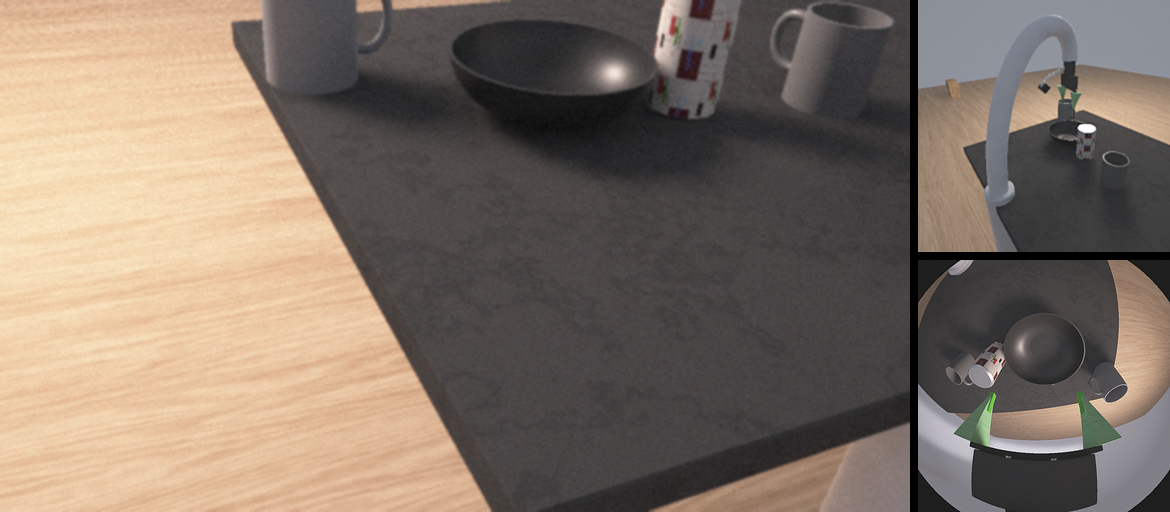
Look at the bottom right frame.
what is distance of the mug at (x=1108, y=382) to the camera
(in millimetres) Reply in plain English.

Its depth is about 219 mm.

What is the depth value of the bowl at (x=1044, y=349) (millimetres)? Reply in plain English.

Somewhere near 241 mm.

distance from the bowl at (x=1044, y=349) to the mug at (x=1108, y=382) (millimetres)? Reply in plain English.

The distance is about 202 mm.

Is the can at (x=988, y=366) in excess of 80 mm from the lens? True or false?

True.

